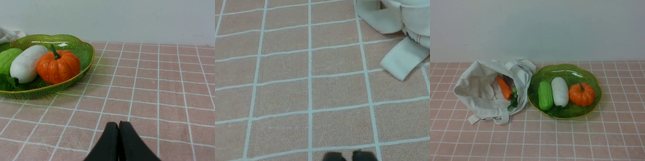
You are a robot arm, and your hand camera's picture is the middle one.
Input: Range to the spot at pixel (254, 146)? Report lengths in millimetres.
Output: Around 301 mm.
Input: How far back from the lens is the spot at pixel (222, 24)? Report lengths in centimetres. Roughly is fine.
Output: Maybe 43 cm.
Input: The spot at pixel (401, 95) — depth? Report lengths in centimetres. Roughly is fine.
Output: Its depth is about 32 cm.
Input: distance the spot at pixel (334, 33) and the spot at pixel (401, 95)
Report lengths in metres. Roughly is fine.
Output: 0.10 m or so.
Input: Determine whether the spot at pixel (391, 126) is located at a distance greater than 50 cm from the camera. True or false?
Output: False.
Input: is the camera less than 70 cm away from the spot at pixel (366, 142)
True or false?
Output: True.
